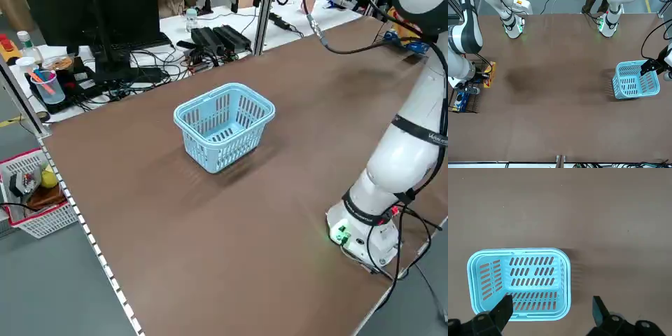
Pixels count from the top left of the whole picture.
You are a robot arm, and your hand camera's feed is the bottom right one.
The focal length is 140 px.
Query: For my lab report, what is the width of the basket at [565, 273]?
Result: Probably around 33 centimeters.
